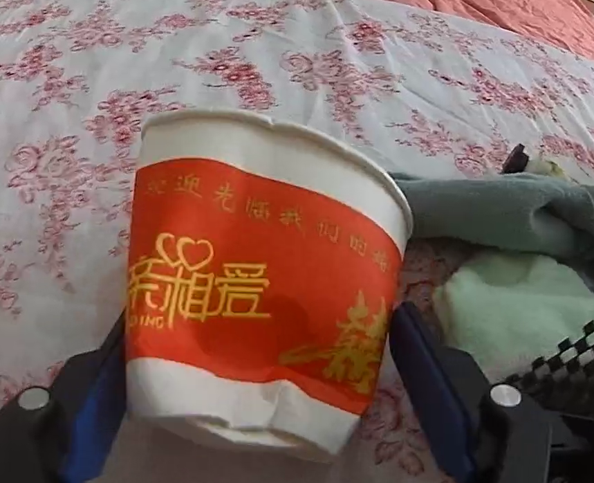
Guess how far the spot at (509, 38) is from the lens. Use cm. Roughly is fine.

It's roughly 30 cm from the lens.

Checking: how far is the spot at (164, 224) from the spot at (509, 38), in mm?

Just about 334 mm.

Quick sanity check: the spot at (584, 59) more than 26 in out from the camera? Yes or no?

no

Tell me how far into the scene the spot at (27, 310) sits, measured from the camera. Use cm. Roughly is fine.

I'd estimate 12 cm.

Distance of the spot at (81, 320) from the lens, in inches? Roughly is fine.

Its depth is about 5 in.

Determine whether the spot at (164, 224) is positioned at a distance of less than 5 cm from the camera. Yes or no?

no

